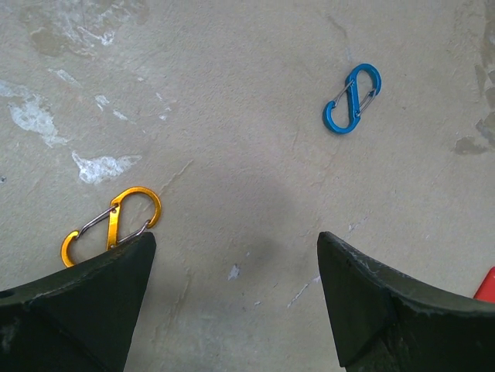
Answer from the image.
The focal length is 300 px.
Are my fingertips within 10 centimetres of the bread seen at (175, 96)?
Not in this picture

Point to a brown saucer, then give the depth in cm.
Not found

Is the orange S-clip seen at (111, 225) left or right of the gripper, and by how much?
Left 6.0 centimetres

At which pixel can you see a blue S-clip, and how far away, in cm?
(352, 99), 18.5 centimetres

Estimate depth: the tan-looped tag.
Can't see any tan-looped tag

